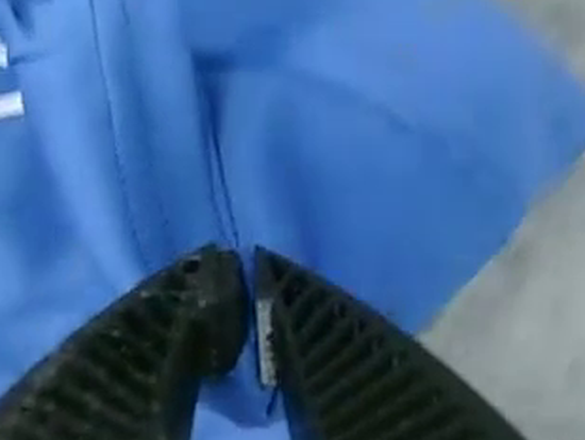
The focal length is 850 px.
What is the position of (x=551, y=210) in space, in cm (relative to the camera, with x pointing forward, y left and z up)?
(26.1, -7.9, 0.3)

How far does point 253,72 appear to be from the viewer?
0.682 ft

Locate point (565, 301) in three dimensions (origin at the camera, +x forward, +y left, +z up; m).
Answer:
(0.270, -0.086, -0.025)

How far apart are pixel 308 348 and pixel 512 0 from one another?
16.0cm

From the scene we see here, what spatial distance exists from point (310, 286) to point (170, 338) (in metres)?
0.023

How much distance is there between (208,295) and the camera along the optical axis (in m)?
0.125

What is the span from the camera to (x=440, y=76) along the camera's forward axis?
8.30 inches

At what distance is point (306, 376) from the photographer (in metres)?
0.108

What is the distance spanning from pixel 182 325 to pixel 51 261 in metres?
0.119

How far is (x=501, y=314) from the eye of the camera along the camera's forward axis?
0.884 ft

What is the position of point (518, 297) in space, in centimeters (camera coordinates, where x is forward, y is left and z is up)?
(26.9, -7.0, -2.4)

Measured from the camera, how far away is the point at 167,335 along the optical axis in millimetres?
115

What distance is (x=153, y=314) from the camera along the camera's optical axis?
0.119 metres

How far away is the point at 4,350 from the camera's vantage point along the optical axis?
0.227 meters

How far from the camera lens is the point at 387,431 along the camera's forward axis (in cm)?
9.8
